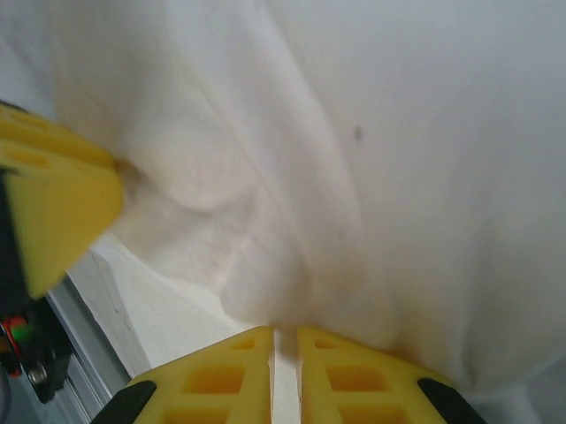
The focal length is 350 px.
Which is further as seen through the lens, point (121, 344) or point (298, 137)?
point (121, 344)

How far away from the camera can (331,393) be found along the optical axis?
59mm

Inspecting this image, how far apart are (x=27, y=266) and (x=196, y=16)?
7.9cm

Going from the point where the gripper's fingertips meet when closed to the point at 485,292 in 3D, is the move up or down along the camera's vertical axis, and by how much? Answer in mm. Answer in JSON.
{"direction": "up", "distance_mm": 20}

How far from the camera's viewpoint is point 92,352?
0.20 m

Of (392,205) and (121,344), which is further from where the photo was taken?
(121,344)

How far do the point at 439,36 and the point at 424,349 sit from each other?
0.06 m

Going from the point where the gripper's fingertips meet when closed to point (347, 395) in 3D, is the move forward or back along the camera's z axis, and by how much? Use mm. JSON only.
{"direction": "back", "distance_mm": 34}

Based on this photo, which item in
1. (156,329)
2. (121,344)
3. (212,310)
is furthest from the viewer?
(121,344)

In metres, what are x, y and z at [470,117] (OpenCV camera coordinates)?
(0.035, -0.018, 0.063)

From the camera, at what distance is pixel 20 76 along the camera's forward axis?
0.605 feet

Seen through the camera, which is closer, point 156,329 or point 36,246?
point 36,246

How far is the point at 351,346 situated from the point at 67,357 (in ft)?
0.71

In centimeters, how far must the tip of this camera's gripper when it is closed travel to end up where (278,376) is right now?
1.6

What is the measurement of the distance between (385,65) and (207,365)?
71mm

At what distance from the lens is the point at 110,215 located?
0.368 feet

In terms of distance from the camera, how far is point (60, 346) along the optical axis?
21.7 cm

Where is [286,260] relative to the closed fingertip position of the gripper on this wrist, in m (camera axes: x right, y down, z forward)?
(0.001, -0.022, 0.002)

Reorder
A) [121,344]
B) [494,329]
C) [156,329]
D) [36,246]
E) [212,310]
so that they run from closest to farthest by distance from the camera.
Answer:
[494,329], [36,246], [212,310], [156,329], [121,344]

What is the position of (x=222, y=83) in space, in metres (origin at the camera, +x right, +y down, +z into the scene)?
(-0.015, -0.035, 0.094)

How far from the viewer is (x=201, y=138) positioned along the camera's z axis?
10.0cm

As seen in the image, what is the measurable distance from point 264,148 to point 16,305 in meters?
0.08

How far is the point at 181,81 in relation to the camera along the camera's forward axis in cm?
10.2

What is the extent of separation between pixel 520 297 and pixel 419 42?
0.05m

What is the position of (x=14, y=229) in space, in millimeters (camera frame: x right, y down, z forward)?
(-64, 4, 83)

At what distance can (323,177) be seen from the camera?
8.3 centimetres

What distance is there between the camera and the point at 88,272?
0.591 feet
